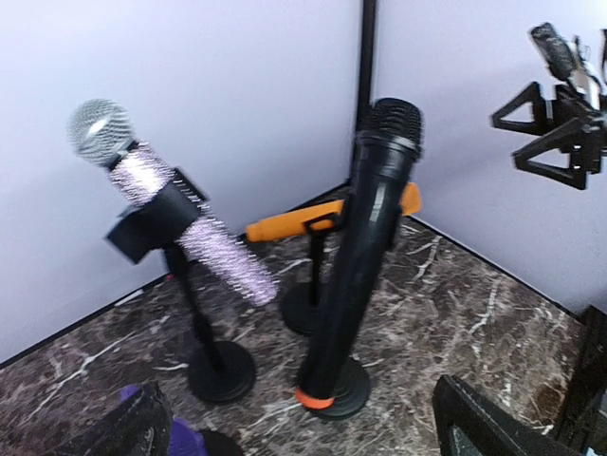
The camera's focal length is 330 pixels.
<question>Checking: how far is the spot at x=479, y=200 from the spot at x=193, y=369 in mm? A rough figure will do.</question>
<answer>692 mm.</answer>
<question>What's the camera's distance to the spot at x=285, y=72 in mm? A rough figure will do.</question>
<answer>620 mm.</answer>
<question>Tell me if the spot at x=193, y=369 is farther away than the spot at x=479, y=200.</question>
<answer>No.</answer>
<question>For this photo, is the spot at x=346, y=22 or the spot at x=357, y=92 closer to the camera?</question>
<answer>The spot at x=346, y=22.</answer>
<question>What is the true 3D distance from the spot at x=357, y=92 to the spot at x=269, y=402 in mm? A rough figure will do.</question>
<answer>736 mm.</answer>
